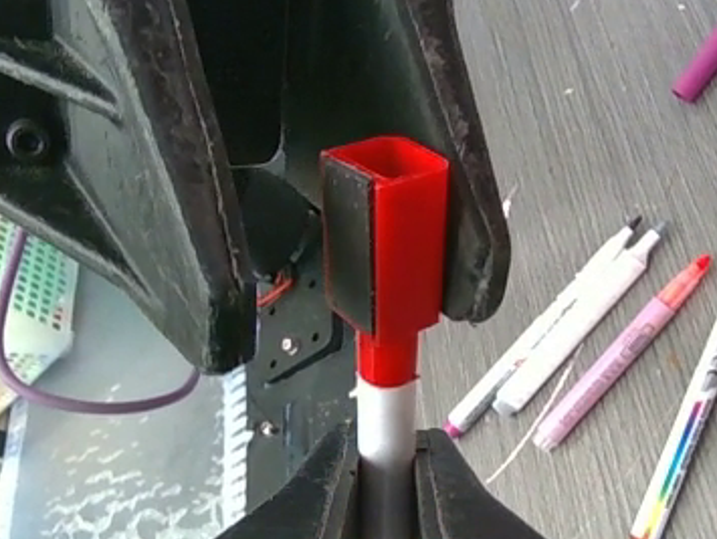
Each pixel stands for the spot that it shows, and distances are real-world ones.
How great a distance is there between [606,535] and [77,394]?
547 mm

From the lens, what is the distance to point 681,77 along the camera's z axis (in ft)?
1.161

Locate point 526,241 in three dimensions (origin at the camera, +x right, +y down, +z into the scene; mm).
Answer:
(84, -14, 398)

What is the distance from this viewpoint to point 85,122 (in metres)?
0.125

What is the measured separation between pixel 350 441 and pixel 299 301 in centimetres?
37.8

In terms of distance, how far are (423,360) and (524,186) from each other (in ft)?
0.344

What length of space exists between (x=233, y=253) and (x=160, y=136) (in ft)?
0.054

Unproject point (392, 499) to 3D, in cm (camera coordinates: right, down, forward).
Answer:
(0.5, 3.6, 12.0)

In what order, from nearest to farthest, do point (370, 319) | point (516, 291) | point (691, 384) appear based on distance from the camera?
1. point (370, 319)
2. point (691, 384)
3. point (516, 291)

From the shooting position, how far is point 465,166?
0.106 metres

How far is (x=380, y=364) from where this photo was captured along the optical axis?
109mm

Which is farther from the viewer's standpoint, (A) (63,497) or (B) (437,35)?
(A) (63,497)

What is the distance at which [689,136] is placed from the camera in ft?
1.145

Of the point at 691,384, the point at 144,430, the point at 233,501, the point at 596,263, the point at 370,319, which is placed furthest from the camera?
the point at 144,430

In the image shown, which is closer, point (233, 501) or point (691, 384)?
point (691, 384)

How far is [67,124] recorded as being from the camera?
0.138 metres

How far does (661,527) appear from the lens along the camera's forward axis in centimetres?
28.3

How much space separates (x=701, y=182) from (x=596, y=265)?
0.182 ft

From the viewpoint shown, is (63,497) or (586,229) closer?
(586,229)

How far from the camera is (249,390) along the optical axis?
52.1cm

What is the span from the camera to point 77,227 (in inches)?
4.90

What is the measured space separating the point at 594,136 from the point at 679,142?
0.158 ft

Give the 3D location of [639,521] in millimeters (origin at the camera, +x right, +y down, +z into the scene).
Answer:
(106, 95, 285)
